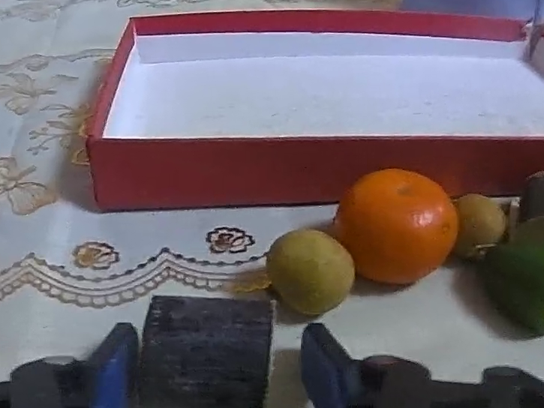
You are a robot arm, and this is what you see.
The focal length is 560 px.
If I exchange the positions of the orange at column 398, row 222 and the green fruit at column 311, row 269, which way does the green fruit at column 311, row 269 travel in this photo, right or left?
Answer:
right
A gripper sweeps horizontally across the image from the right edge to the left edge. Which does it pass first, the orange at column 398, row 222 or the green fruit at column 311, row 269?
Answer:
the orange
